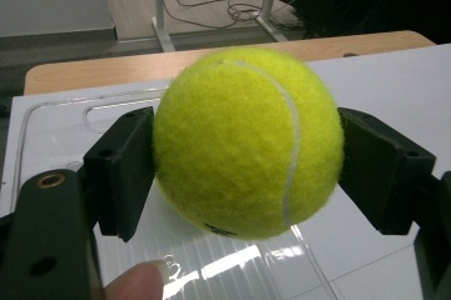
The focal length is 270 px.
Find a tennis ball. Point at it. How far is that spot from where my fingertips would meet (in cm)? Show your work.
Where the fingertips would meet: at (238, 138), depth ≈ 10.8 cm
Tennis ball: at (247, 131), depth ≈ 8.0 cm
Forward = object depth - fingertip depth = 8.0 - 10.8 = -2.8 cm
Right of the fingertips ≈ 0.1 cm
Down from the fingertips ≈ -0.1 cm
Total distance = sqrt(forward^2 + right^2 + down^2) = sqrt((-2.8)^2 + 0.1^2 + (-0.1)^2) = 2.8 cm
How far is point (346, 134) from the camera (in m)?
0.100
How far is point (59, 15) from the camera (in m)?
1.478
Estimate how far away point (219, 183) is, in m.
0.084
